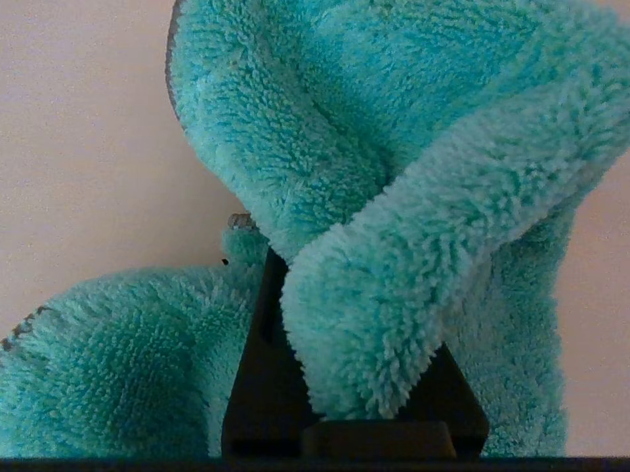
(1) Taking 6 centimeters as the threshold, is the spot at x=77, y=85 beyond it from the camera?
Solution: Yes.
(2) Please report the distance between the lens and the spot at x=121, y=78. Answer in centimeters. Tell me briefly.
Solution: It's 13.1 centimeters away.
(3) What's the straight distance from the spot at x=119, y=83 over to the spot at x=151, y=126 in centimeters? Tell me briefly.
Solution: About 1.6 centimeters, straight-line.
